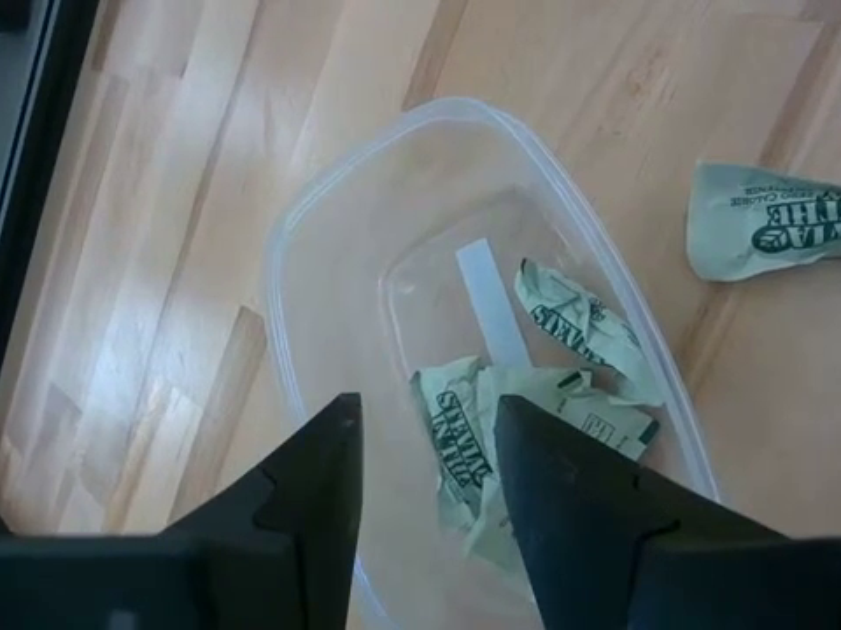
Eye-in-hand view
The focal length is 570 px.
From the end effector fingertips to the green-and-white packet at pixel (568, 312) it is 58 millimetres.
